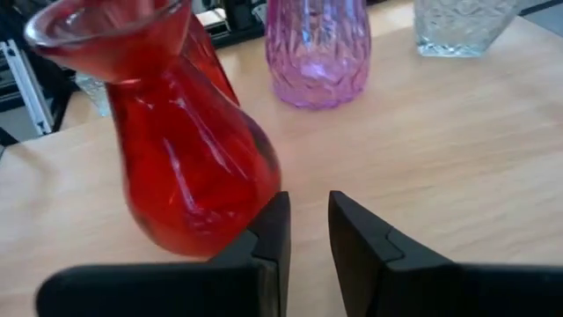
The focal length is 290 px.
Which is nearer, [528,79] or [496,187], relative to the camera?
[496,187]

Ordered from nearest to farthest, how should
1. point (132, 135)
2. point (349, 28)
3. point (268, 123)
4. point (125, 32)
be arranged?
point (125, 32) < point (132, 135) < point (349, 28) < point (268, 123)

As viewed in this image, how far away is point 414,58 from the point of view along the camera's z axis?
217 mm

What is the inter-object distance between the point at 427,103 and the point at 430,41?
0.058m

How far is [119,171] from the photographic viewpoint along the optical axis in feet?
0.593

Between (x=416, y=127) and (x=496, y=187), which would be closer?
(x=496, y=187)

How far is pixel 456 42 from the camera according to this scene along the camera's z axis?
20.2 centimetres

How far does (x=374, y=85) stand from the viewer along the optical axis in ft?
0.660

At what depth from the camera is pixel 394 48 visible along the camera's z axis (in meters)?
0.228

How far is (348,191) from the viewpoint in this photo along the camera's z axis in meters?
0.149

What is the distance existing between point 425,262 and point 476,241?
0.290ft

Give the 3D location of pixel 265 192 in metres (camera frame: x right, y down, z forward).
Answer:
(-0.007, 0.016, 0.129)

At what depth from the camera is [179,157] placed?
0.103 metres

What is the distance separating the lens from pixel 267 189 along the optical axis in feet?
0.429

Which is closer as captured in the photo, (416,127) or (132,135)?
(132,135)

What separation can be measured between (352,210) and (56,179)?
195 mm

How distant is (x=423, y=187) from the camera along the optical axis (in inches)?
5.66

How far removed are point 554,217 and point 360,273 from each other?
113 mm

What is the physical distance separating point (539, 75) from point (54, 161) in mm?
331

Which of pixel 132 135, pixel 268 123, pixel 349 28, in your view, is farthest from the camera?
pixel 268 123

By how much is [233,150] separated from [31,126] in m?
0.530

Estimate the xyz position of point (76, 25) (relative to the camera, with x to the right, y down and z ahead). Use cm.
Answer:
(-6.5, -4.2, 9.0)

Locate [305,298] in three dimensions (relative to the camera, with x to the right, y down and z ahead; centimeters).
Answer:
(1.0, 5.9, 11.8)
